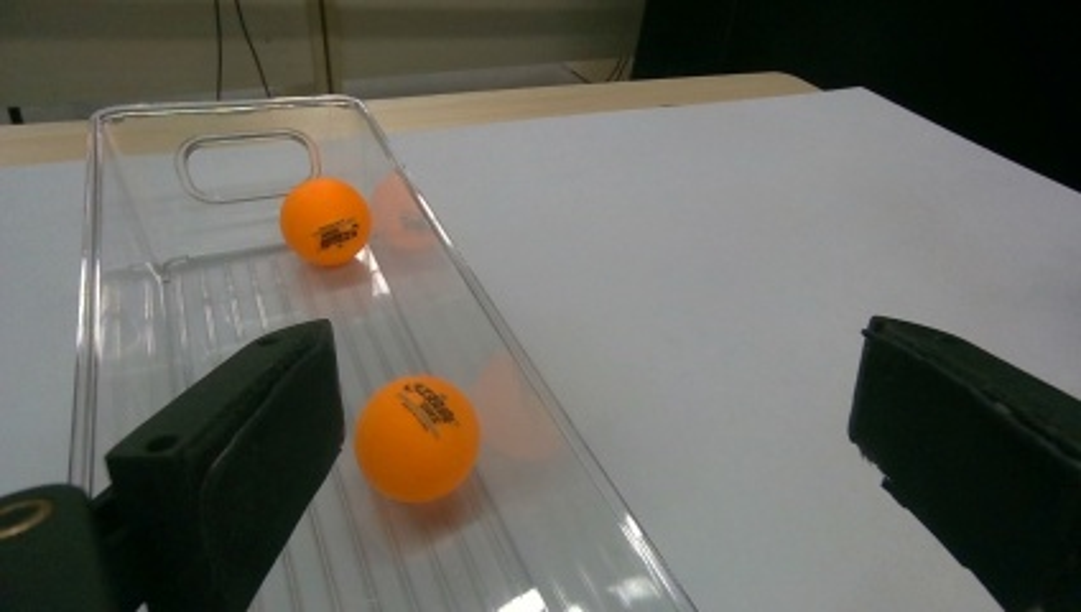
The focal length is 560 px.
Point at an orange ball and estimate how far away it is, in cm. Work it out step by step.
Pixel: (325, 218)
Edge pixels: (281, 220), (370, 220)
Size in the image = 370 - 281 = 89 px
Real size ~ 3.8 cm
Depth = focal length * real size / size in the image = 560 * 3.8 / 89 = 23.9 cm
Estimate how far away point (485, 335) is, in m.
0.25
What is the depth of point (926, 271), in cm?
35.5
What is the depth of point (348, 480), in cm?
19.2
